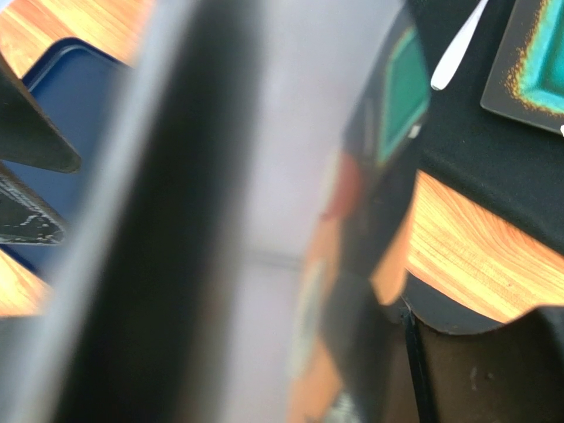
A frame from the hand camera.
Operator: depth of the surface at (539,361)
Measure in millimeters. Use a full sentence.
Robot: The distance between the lens and the surface at (539,361) is 32 mm.
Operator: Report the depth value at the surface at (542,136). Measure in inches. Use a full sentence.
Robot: The surface at (542,136) appears at a camera distance of 10.9 in.
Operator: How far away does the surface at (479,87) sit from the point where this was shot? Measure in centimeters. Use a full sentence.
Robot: From the lens, the surface at (479,87) is about 29.7 cm away.
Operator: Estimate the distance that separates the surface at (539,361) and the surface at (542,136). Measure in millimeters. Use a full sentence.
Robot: The distance separating the surface at (539,361) and the surface at (542,136) is roughly 314 mm.
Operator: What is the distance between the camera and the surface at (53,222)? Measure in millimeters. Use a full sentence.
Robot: The camera sees the surface at (53,222) at a depth of 193 mm.
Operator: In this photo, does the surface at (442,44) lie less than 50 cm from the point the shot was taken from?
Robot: Yes
